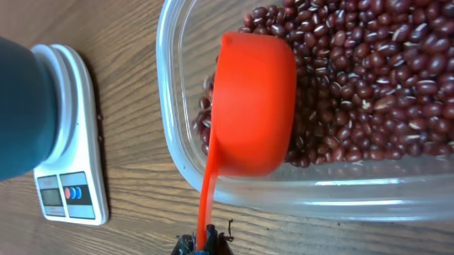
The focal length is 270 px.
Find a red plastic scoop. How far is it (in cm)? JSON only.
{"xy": [254, 95], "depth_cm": 10.0}
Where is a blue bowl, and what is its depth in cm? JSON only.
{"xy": [3, 99], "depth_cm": 23.6}
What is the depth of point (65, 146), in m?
0.305
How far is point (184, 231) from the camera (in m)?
0.237
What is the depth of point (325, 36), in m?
0.139
